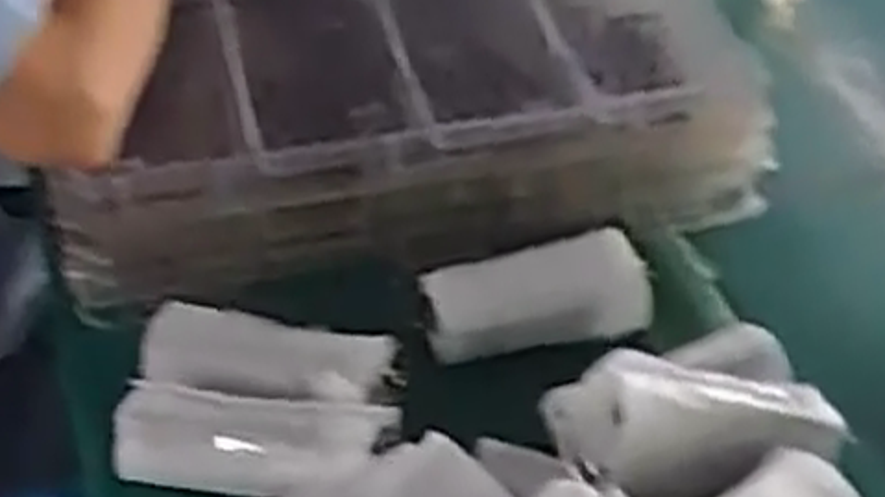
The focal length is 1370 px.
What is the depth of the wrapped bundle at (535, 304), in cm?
73.7
